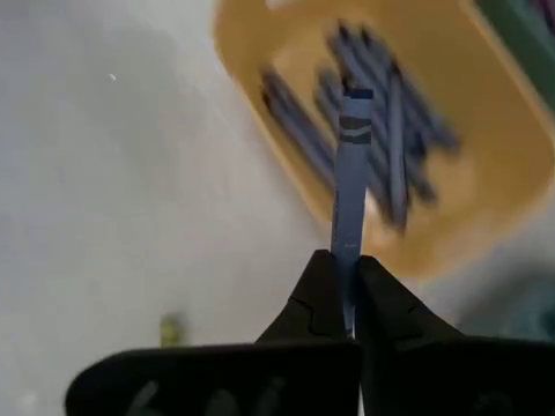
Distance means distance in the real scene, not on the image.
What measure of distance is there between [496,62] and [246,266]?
0.162 m

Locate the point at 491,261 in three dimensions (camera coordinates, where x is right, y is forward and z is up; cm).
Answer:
(12.1, 20.1, -3.0)

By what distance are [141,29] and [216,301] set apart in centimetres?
16.9

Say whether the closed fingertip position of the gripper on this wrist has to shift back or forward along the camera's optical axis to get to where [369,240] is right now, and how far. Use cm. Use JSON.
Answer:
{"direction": "forward", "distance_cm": 9.3}

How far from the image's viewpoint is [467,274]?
0.660 ft

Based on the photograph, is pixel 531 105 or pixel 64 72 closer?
pixel 531 105

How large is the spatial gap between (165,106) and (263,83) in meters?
0.061

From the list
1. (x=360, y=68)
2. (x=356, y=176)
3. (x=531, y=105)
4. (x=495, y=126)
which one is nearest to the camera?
(x=356, y=176)

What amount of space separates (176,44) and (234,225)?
0.116m

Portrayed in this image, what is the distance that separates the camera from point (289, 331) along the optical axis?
6.3cm

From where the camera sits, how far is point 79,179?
8.94 inches

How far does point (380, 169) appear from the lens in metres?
0.204

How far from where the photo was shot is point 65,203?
0.743ft

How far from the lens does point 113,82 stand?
0.759 feet

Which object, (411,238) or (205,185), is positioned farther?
(205,185)

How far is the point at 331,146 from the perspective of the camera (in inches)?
8.16

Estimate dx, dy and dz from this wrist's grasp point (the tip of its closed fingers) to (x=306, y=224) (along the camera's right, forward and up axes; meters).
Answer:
(-0.003, 0.106, 0.009)

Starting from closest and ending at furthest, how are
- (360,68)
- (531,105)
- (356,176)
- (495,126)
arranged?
(356,176) → (531,105) → (495,126) → (360,68)

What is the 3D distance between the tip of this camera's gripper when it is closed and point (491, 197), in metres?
0.107

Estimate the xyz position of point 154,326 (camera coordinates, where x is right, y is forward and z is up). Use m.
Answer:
(-0.069, 0.215, -0.066)

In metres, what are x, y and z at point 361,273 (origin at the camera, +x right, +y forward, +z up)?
(0.020, 0.089, -0.016)

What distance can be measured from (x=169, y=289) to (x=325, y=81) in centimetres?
14.9

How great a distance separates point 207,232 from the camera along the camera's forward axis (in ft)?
0.715

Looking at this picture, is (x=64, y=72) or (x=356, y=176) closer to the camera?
(x=356, y=176)

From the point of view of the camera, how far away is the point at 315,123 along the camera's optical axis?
0.212 meters

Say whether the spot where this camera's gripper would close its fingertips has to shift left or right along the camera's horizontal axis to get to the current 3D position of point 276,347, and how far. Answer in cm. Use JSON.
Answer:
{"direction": "left", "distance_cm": 2.0}

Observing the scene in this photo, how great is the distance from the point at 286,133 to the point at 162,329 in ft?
0.424
